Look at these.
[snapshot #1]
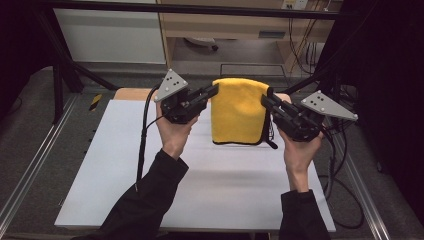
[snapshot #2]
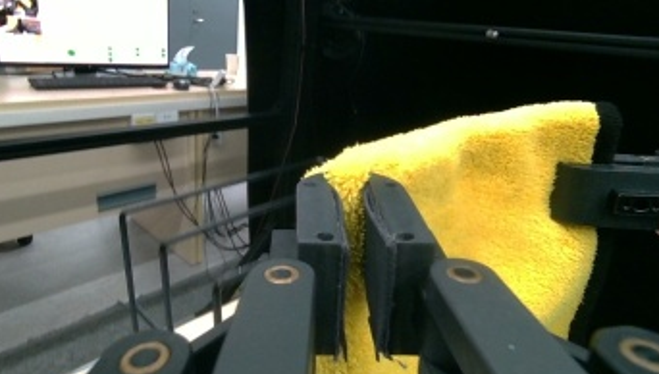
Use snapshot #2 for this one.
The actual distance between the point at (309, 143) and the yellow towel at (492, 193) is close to 1.38 m.
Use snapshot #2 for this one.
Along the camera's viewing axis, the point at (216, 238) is 1.95 m out.
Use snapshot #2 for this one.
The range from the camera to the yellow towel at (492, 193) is 0.17 m.
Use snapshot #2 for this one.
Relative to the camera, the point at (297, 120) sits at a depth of 1.45 m.
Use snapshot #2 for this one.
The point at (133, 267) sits 1.72 m from the camera.
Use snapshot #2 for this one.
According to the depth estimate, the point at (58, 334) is 1.32 m from the camera.
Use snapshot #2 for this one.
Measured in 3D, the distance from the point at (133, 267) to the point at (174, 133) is 0.85 m.
